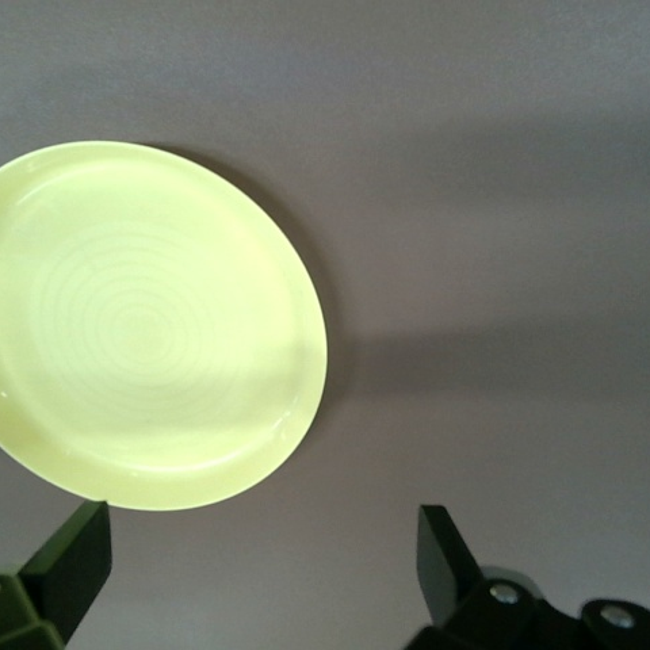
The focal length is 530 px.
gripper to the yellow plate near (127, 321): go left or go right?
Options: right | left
left
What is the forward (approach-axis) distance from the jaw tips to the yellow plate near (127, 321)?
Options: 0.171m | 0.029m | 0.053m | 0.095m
0.095m
